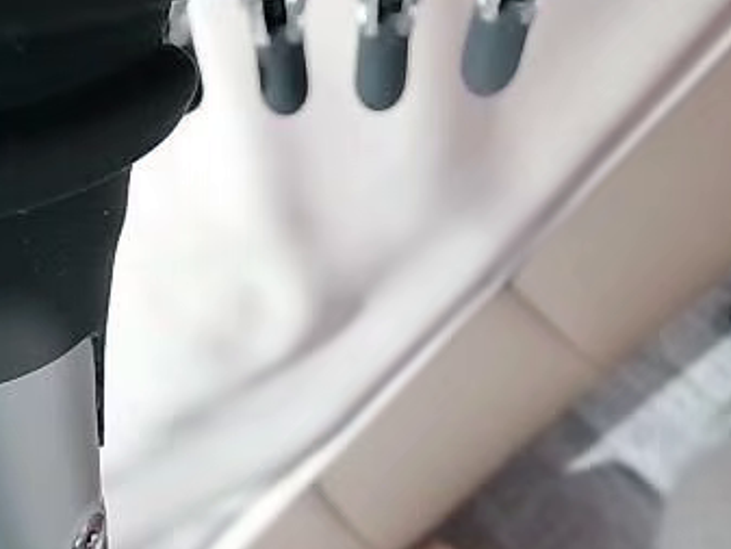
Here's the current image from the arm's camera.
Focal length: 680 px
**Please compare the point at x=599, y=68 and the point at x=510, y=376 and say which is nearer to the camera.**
point at x=599, y=68

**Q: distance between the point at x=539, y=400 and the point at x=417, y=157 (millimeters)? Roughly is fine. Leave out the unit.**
215

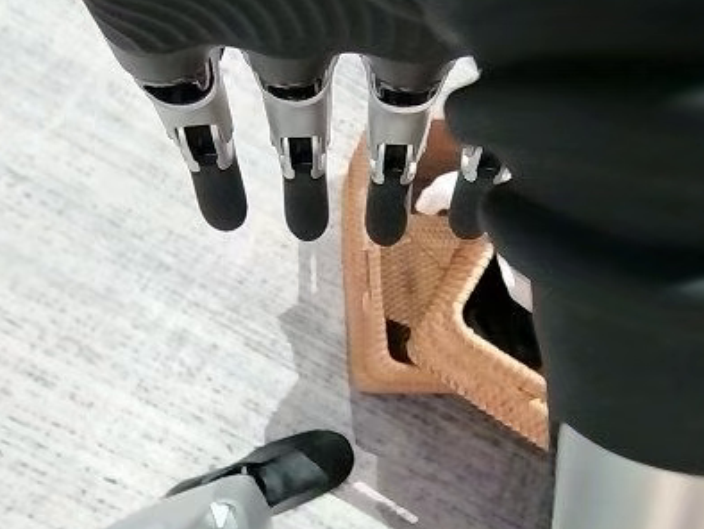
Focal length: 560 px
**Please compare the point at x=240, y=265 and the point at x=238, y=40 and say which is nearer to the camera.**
point at x=238, y=40

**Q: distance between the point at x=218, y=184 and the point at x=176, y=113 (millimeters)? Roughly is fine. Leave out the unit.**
30

